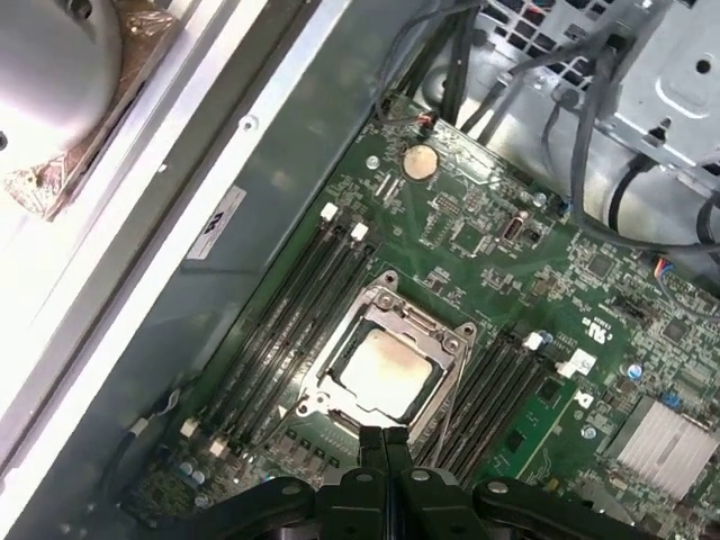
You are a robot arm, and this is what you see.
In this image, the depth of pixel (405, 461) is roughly 12.2 cm.
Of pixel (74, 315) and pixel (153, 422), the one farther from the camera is pixel (153, 422).
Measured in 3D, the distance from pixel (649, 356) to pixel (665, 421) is 3.7 cm.
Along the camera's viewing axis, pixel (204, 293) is 19.0 cm out.
